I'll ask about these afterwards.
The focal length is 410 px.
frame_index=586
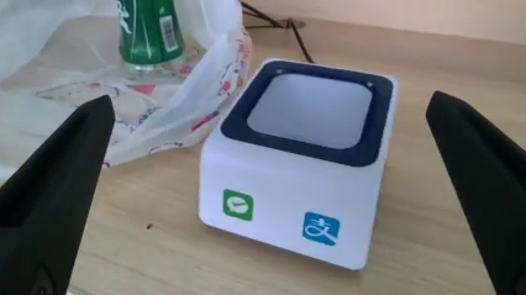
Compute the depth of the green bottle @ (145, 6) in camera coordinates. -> roughly 39.2 cm
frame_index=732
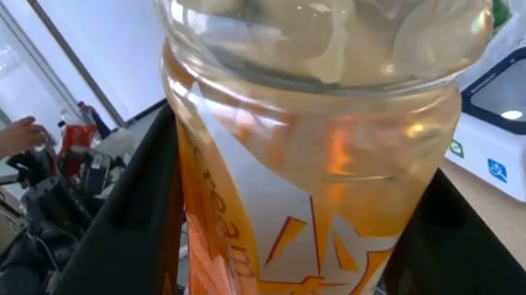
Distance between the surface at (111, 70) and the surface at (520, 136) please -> roughly 401.9 cm
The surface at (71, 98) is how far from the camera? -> roughly 394.8 cm
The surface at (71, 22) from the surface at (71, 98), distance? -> roughly 75.1 cm
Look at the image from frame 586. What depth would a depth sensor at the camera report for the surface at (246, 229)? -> roughly 23.6 cm
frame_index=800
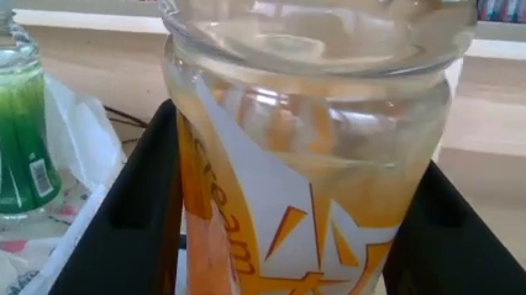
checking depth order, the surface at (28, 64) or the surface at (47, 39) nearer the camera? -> the surface at (28, 64)
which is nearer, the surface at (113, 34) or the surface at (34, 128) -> the surface at (34, 128)
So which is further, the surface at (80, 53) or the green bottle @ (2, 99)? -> the surface at (80, 53)
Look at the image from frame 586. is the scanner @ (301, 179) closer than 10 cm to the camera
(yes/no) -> no
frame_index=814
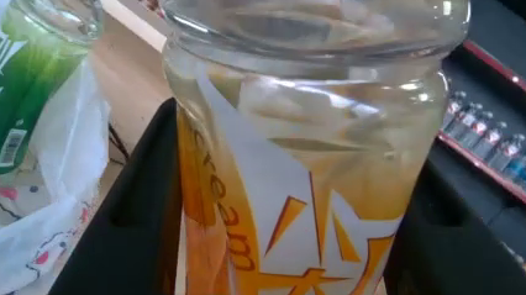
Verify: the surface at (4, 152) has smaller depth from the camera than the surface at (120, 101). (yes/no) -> yes
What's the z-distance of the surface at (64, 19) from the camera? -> roughly 29.6 cm
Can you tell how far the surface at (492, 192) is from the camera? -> roughly 193.9 cm
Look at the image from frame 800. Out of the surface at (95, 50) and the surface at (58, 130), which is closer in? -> the surface at (58, 130)
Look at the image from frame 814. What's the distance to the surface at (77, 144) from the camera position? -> roughly 36.1 cm
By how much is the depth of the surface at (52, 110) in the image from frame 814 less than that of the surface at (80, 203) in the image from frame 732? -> 31.7 cm
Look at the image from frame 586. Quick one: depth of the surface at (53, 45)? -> roughly 45.4 cm
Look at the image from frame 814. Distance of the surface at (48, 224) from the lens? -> roughly 30.0 cm
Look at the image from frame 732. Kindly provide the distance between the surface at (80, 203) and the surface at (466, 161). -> roughly 57.6 cm
